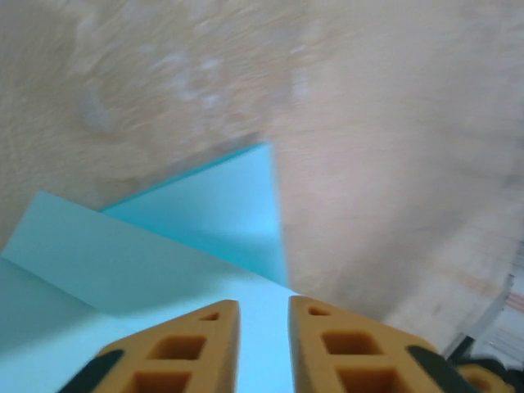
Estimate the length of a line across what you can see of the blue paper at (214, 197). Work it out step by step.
Physical size ~ 3.4 cm
Opposite edges: (195, 247), (232, 154)
Apparent size = sqrt((232 - 195)**2 + (247 - 154)**2) = 100 px
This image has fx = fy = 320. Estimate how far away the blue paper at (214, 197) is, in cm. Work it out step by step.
Depth = focal length * physical size / apparent size = 320 * 3.4 / 100 = 10.9 cm
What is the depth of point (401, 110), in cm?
16.7
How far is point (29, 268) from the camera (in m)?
0.076
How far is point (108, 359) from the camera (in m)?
0.061
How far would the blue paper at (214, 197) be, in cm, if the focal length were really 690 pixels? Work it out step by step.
Depth = focal length * physical size / apparent size = 690 * 3.4 / 100 = 23.5 cm
